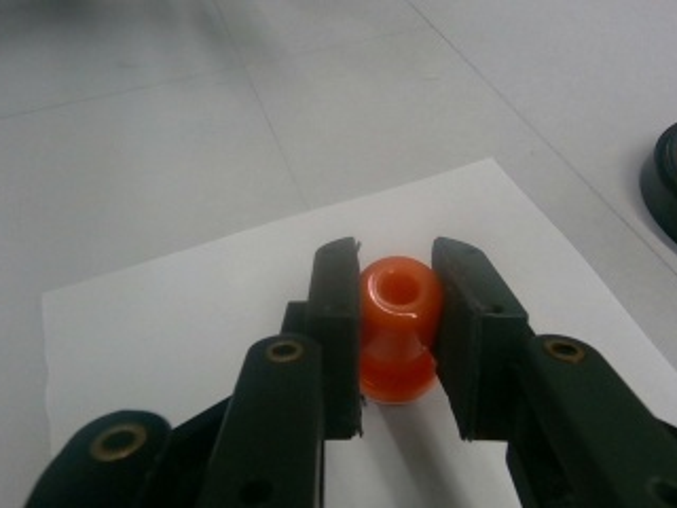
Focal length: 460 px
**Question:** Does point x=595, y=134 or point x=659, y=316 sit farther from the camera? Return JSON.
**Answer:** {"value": "point x=595, y=134"}

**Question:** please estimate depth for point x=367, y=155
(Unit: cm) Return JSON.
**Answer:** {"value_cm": 16.5}

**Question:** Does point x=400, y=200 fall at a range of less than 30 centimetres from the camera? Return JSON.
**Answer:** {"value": true}

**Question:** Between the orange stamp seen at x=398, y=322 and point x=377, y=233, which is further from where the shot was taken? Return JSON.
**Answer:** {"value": "point x=377, y=233"}

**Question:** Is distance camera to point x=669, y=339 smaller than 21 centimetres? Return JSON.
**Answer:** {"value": true}

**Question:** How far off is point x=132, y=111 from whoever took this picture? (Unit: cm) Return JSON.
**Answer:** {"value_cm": 18.4}

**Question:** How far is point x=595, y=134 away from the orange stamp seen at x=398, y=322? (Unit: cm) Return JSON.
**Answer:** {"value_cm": 13.6}

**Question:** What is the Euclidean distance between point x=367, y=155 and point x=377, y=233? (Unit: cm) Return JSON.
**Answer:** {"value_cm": 3.7}

